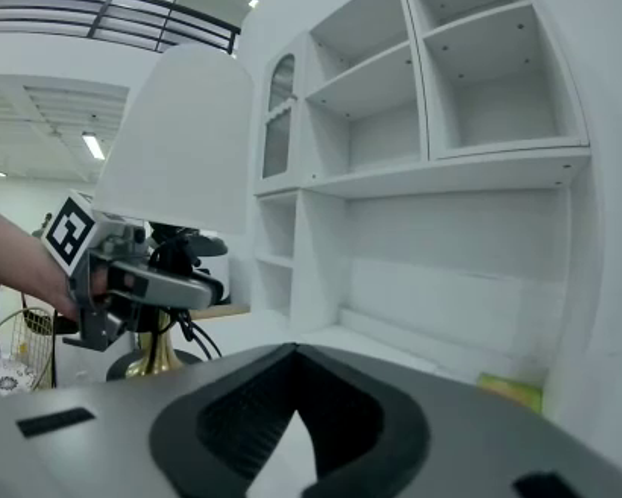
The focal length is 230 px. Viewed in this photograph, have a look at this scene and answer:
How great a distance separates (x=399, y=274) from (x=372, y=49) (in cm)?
88.7

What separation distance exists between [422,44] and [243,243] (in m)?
1.408

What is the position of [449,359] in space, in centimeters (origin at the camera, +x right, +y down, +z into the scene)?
(38.6, 31.1, 55.8)

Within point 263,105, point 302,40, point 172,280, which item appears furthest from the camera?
point 263,105

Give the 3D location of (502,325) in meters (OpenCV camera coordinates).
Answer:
(0.495, 0.205, 0.485)

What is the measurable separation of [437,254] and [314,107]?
633mm

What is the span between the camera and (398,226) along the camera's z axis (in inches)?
28.41

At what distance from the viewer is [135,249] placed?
0.227 meters

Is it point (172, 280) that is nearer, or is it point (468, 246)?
point (172, 280)

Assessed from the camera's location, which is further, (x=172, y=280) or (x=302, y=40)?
(x=302, y=40)

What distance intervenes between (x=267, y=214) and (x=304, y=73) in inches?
22.18

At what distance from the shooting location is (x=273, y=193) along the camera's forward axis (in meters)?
0.826

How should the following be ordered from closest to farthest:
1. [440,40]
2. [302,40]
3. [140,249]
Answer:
1. [140,249]
2. [440,40]
3. [302,40]

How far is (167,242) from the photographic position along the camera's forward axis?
221mm

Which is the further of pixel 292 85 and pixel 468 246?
pixel 292 85

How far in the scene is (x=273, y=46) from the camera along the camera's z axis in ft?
4.461

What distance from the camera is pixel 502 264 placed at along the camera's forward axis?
49.1 centimetres

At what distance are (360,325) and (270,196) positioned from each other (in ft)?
1.896

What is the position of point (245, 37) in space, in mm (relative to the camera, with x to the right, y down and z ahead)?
(-711, -2267, 1853)

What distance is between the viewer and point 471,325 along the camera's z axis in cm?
54.8

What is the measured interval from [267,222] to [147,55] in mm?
2201

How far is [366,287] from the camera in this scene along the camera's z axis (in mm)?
820

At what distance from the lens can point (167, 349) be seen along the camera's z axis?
22.9 centimetres
